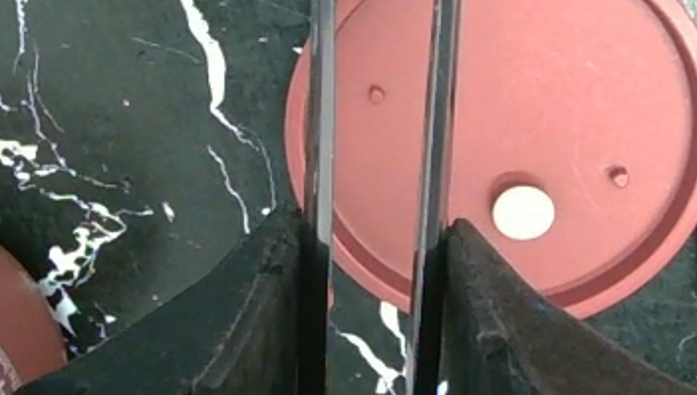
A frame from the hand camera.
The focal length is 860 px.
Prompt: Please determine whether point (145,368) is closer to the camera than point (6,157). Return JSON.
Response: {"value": true}

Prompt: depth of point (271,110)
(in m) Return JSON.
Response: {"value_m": 0.303}

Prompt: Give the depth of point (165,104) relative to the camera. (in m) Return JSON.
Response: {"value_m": 0.306}

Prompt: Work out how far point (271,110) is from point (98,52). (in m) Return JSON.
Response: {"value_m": 0.063}

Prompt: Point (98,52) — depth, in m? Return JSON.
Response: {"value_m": 0.300}

